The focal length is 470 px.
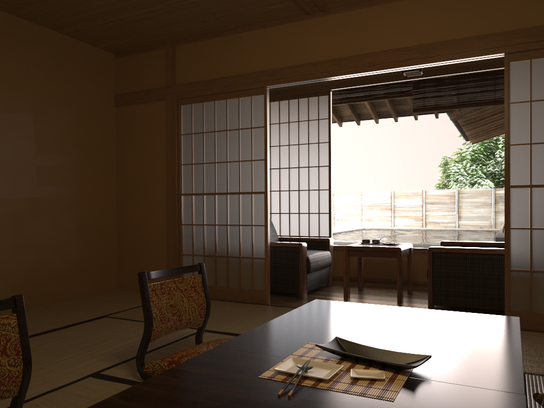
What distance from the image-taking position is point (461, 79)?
5.07m

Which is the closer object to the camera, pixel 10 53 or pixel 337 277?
pixel 10 53

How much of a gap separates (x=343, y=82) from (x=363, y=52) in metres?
1.83

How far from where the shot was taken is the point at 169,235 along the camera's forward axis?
468cm

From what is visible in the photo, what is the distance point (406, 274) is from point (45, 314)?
12.0ft

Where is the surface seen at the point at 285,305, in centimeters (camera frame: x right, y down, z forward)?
(12, 81, 415)

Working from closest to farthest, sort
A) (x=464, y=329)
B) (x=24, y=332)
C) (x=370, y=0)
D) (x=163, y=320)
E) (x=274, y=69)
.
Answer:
(x=24, y=332)
(x=464, y=329)
(x=163, y=320)
(x=370, y=0)
(x=274, y=69)

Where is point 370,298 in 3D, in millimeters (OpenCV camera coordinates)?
(928, 804, 4459)

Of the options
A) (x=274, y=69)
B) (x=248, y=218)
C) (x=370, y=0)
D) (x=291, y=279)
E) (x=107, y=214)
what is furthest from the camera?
(x=248, y=218)

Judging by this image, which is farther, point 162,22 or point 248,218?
point 248,218

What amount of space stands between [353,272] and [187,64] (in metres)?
2.96

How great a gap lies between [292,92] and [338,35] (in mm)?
2034

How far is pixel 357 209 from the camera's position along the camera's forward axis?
1180 centimetres

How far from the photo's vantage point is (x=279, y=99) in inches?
236

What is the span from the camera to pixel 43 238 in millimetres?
4228

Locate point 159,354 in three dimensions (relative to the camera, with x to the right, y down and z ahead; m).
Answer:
(-0.66, 0.83, 2.78)

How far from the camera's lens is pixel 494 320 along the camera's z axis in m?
2.09

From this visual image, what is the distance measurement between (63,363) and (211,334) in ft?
3.13

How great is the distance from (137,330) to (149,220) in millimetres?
1682

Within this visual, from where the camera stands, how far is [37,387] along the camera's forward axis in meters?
2.28

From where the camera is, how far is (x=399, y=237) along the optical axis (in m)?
8.01

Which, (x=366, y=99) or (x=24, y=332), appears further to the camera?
(x=366, y=99)

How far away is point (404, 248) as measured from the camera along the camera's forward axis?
4320 millimetres
